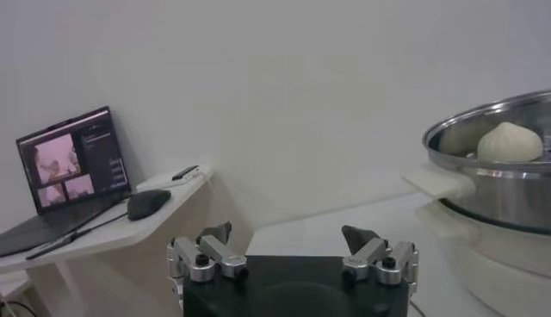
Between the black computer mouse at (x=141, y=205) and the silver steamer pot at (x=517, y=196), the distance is 56.7 cm.
